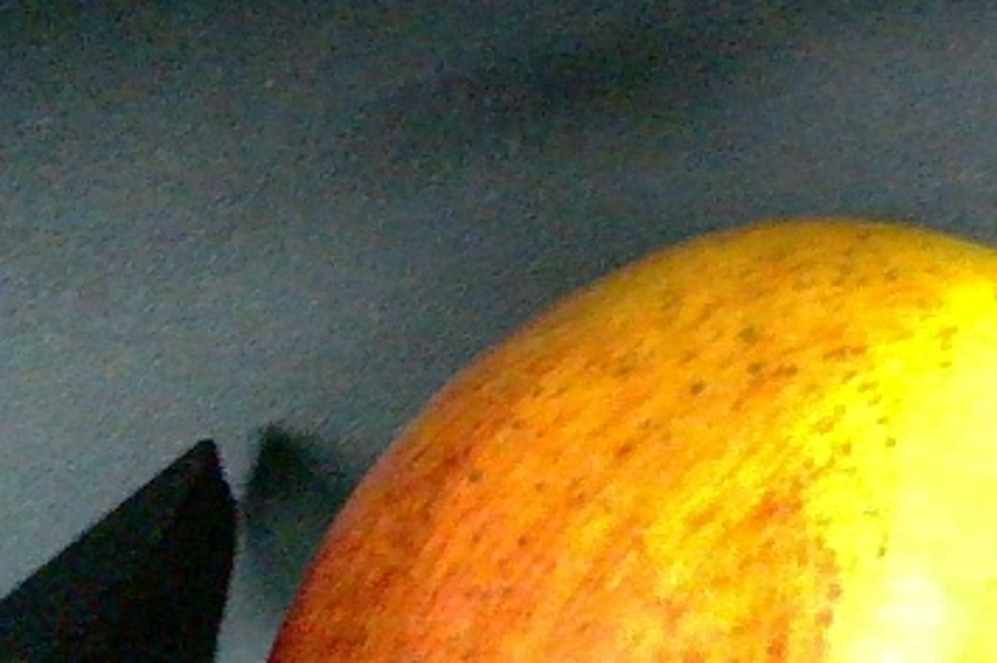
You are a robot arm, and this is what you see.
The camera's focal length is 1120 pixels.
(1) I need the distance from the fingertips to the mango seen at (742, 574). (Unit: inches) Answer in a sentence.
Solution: The mango seen at (742, 574) is 1.6 inches away.
